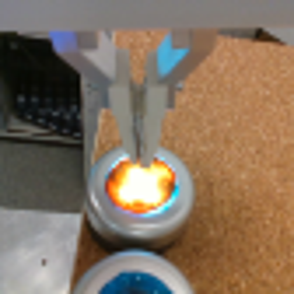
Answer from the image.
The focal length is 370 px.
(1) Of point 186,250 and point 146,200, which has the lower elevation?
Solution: Point 186,250.
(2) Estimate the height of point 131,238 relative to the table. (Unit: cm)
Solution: Approx. 3.3 centimeters.
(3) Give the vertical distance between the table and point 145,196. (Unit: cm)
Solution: Approx. 4.2 centimeters.
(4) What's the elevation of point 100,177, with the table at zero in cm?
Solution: Approx. 4.0 centimeters.
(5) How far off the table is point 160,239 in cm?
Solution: Approx. 2.9 centimeters.
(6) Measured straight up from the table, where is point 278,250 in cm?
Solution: Approx. 0.0 centimeters.
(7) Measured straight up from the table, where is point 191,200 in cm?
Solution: Approx. 3.6 centimeters.
